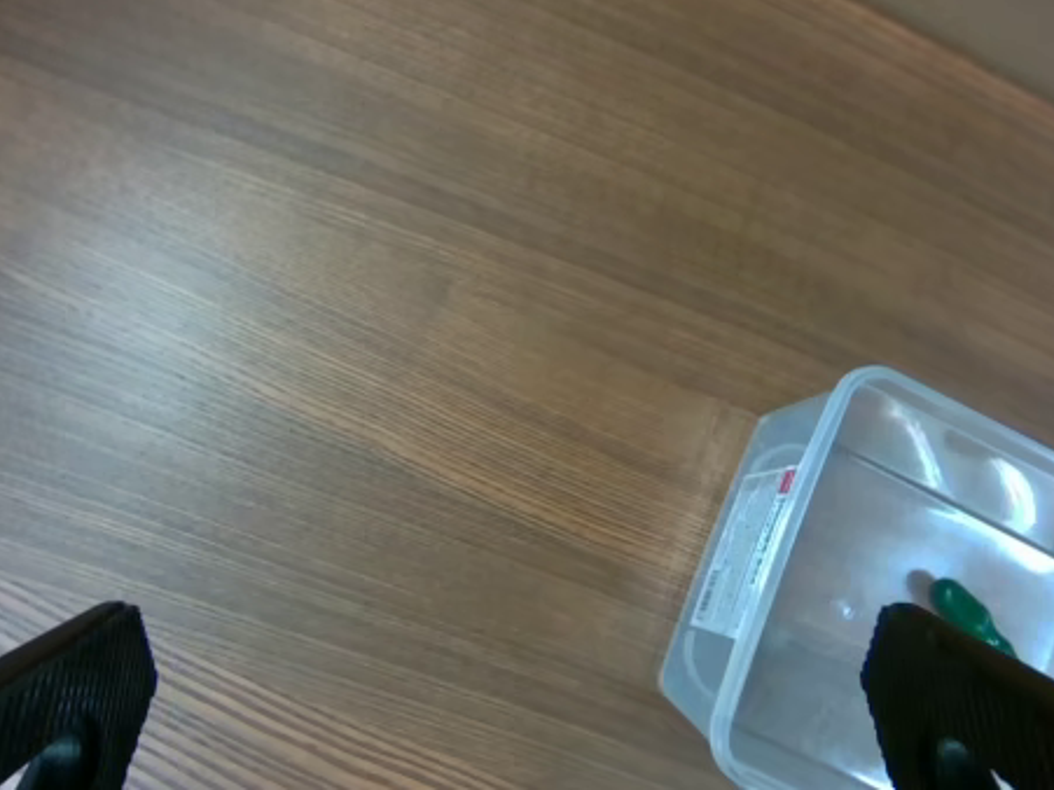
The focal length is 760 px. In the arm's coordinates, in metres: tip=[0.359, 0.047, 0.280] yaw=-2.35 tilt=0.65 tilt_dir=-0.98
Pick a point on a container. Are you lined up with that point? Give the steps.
Container: pixel (891, 496)
Spot straight below the gripper: (423, 544)
Error right in the image ~ 0.262 m
Error up in the image ~ 0.027 m
Image right, in the arm's axes = (cos(yaw), sin(yaw)) = (cos(-2.35), sin(-2.35)) = (-0.703, -0.711)
Image up, in the arm's axes = (-sin(yaw), cos(yaw)) = (0.711, -0.703)
Move = error right * image right + error up * image up = 0.262 * (-0.703, -0.711) + 0.027 * (0.711, -0.703) = (-0.165, -0.205) m
Target = tip + move = (0.359, 0.047) + (-0.165, -0.205) = (0.194, -0.158) m
Distance to move = sqrt((-0.165)**2 + (-0.205)**2) = 0.263 m
Lined up (within 0.02 m)? 0.263 >= 0.02, so no
